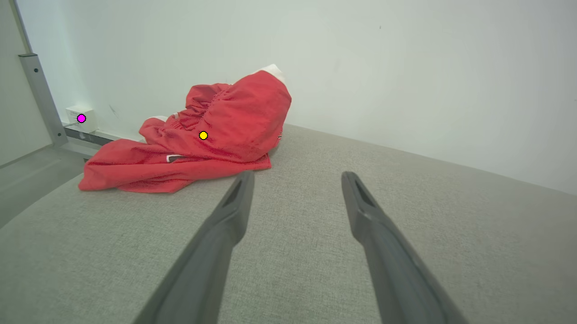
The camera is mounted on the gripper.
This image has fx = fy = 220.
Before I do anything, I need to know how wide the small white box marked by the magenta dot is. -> 102 mm
